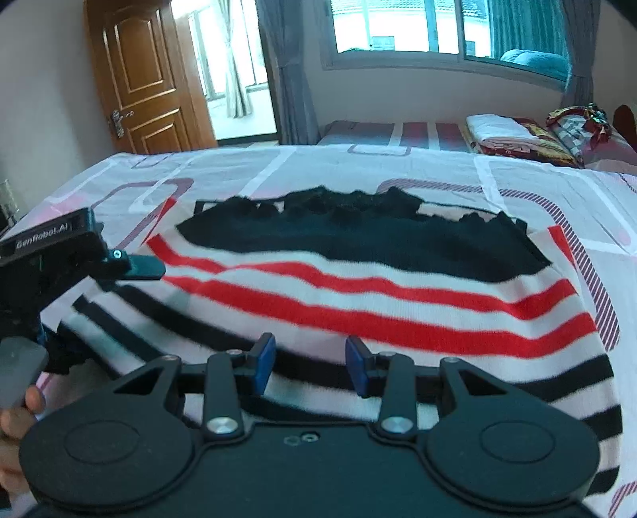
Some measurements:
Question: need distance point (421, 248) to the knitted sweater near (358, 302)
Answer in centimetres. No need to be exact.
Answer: That's roughly 9 centimetres.

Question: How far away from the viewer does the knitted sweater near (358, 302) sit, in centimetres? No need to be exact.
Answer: Approximately 19 centimetres.

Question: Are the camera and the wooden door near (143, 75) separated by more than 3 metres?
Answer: nope

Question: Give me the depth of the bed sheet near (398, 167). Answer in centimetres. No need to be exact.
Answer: Depth: 40 centimetres.

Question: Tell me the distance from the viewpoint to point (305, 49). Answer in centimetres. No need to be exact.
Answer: 150 centimetres.

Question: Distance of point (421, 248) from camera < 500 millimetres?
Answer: yep

